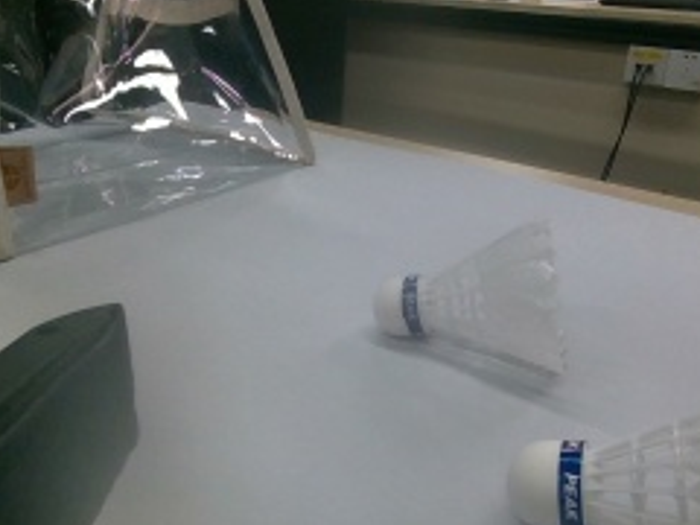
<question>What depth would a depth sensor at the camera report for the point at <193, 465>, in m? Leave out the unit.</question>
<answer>0.206</answer>
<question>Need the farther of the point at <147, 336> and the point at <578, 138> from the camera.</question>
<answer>point at <578, 138></answer>
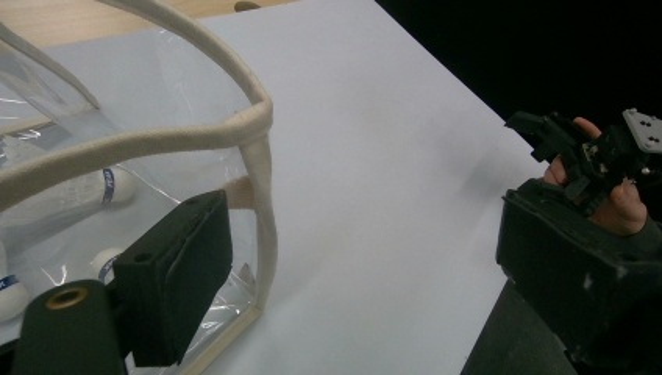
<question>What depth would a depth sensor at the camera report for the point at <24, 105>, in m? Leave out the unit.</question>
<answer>0.285</answer>
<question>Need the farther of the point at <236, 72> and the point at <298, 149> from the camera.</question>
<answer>point at <298, 149></answer>
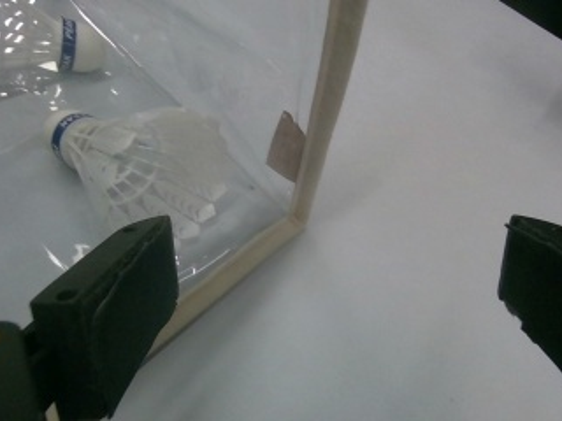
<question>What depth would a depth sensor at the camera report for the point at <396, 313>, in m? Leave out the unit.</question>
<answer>0.182</answer>
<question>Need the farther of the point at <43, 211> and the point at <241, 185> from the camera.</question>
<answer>point at <241, 185></answer>
